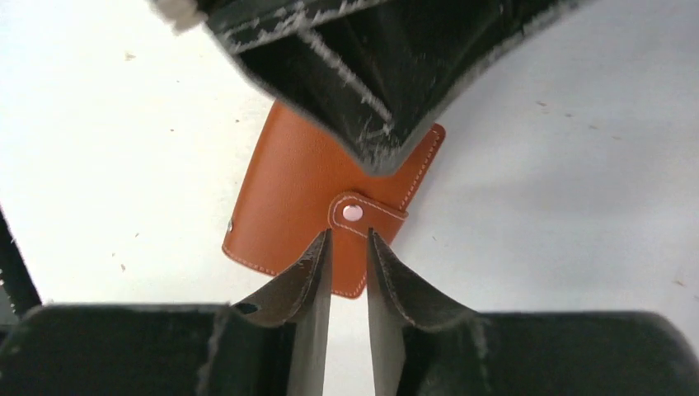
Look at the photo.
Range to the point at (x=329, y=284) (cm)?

13.0 cm

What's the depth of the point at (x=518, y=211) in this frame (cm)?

19.7 cm

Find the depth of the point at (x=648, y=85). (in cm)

17.1 cm

